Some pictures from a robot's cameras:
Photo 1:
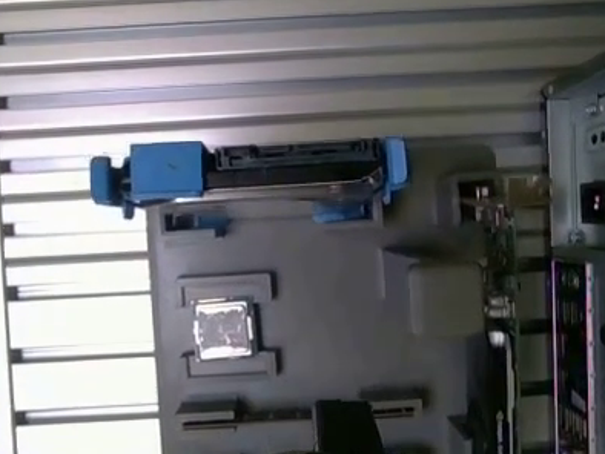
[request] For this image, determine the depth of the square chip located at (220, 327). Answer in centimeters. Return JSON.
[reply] {"result_cm": 35.9}
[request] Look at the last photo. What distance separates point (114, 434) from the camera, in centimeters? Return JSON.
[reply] {"result_cm": 37.7}
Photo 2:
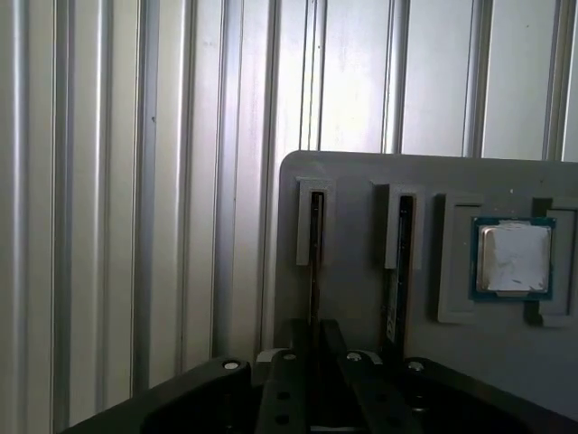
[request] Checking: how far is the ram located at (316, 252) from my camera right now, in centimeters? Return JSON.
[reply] {"result_cm": 16.0}
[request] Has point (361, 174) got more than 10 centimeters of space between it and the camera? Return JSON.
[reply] {"result": true}
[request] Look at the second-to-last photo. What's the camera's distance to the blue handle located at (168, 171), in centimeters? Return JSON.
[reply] {"result_cm": 21.9}
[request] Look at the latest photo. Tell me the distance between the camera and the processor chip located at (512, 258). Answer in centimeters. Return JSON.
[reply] {"result_cm": 15.5}
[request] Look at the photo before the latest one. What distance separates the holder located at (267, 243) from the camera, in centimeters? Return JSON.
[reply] {"result_cm": 37.0}
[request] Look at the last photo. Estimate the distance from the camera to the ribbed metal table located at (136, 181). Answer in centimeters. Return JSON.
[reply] {"result_cm": 17.2}
